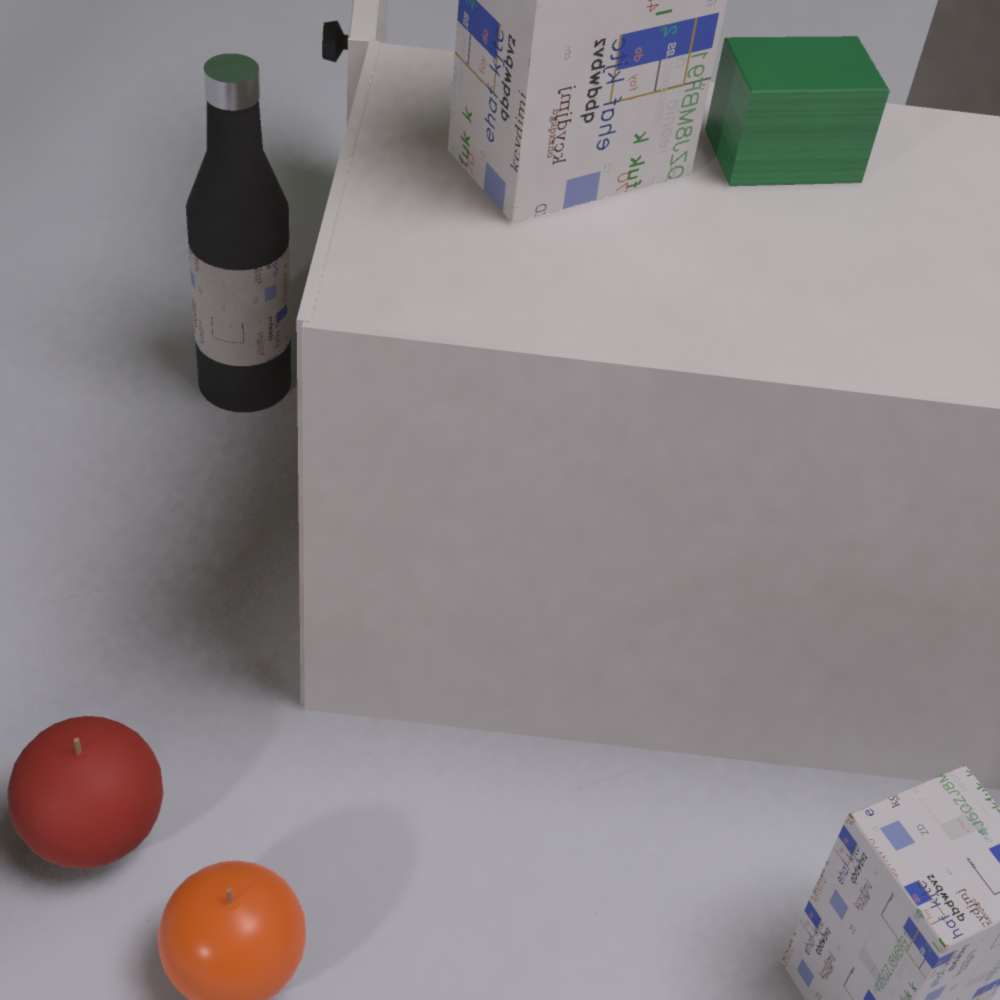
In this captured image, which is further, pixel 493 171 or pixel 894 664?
pixel 894 664

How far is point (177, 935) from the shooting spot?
2.297 ft

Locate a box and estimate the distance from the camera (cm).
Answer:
[795,110], 72.4 cm

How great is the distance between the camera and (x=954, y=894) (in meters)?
0.653

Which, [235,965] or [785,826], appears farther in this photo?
[785,826]

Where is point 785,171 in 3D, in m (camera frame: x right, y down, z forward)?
(0.136, -0.156, 0.749)

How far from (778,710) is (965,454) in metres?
0.200

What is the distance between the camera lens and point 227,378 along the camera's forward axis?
98.5 centimetres

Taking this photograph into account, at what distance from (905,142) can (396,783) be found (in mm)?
419

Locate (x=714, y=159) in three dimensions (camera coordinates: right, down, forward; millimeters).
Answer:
(104, -166, 766)

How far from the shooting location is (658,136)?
72.6cm

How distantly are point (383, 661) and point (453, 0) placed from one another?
30.28 inches

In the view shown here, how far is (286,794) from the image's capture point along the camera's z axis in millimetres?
815

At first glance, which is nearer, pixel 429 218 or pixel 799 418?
pixel 799 418

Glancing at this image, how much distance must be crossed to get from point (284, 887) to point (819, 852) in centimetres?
28.2

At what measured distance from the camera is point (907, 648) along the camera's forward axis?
2.544 feet

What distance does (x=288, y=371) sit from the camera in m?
1.010

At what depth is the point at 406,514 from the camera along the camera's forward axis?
73.4 centimetres
